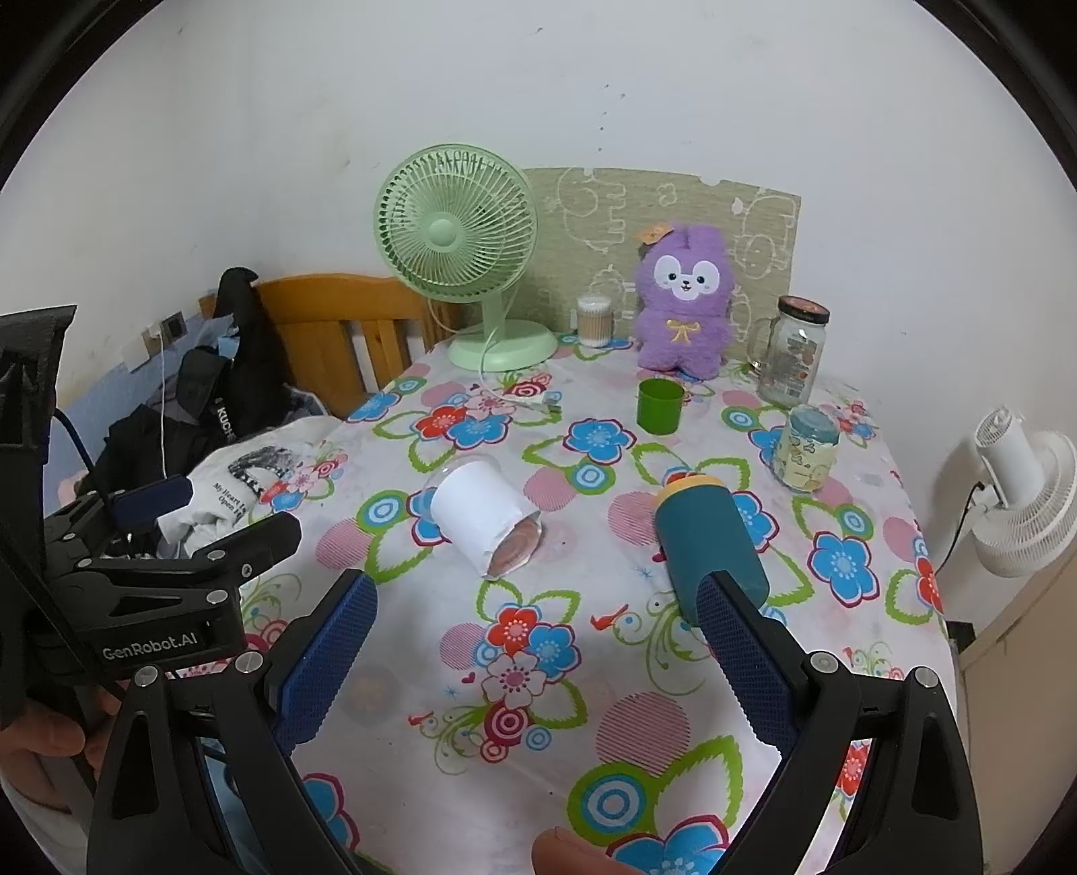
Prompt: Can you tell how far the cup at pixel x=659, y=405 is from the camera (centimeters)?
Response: Depth: 43.0cm.

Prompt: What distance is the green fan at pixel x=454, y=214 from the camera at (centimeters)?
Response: I'd estimate 42.0cm.

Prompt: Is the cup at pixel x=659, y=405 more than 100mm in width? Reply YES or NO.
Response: NO

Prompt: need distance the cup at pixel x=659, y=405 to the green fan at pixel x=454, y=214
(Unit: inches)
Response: About 12.7in apart.

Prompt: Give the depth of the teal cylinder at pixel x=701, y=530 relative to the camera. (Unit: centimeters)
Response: It's about 27.7cm away.

